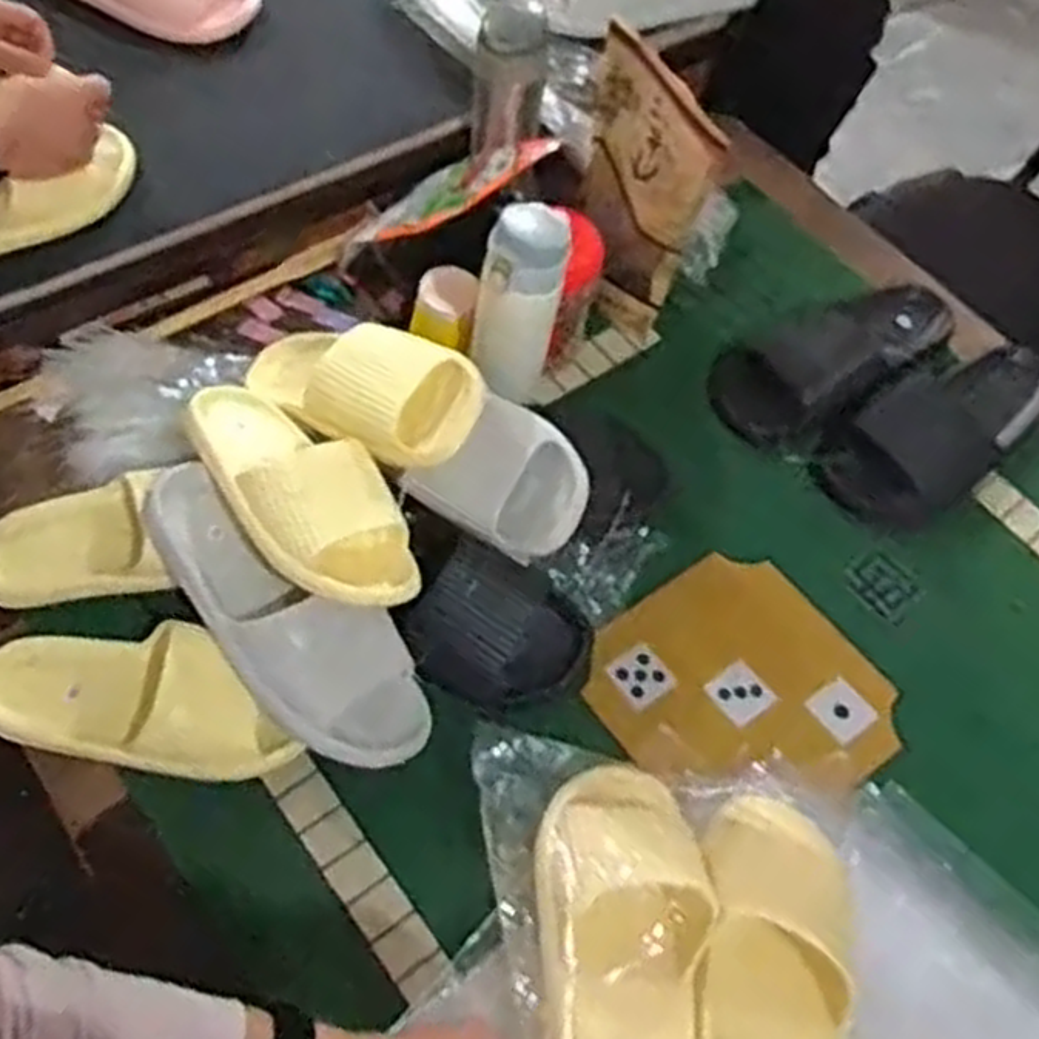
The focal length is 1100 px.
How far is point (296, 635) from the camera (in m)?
0.78
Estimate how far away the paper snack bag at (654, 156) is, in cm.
100.9
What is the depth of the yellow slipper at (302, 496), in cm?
82.8
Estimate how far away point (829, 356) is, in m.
1.01
